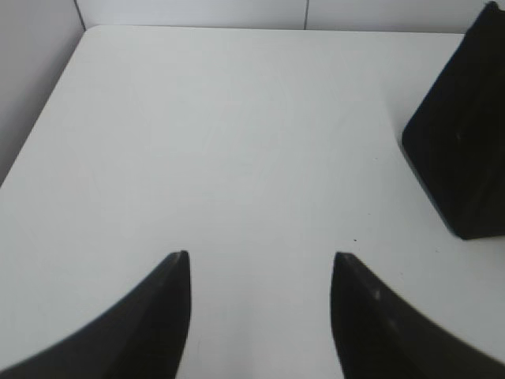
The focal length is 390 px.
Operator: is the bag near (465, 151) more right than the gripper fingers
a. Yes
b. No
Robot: a
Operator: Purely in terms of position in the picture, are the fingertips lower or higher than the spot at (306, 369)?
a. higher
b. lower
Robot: a
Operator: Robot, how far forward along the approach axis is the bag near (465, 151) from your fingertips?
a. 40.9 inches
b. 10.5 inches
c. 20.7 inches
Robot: b
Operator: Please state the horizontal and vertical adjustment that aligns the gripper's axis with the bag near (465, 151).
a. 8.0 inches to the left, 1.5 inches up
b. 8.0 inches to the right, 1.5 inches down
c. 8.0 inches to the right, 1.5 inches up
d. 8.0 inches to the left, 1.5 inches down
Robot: b
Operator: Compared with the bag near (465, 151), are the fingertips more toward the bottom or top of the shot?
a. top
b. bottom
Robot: b
